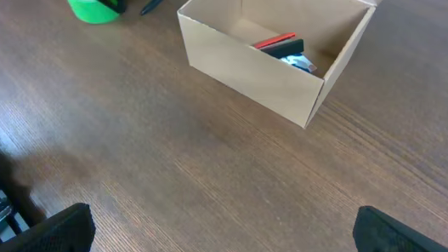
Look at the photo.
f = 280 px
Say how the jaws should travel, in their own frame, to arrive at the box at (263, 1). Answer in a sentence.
You'd move 5.6 centimeters right, 5.7 centimeters up and 37.1 centimeters forward.
